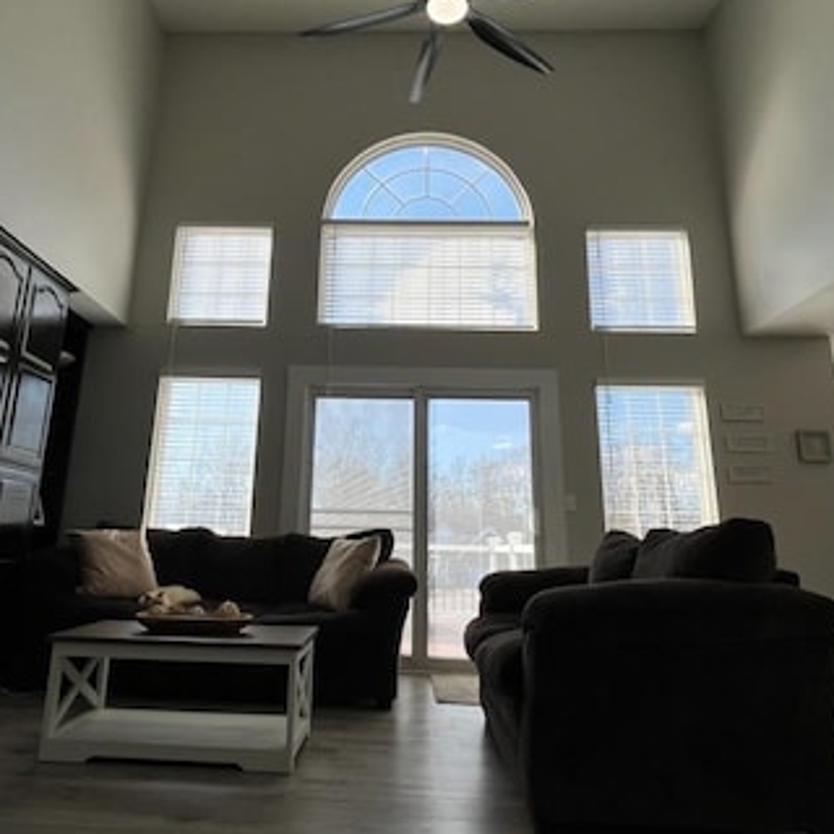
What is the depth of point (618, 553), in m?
2.884
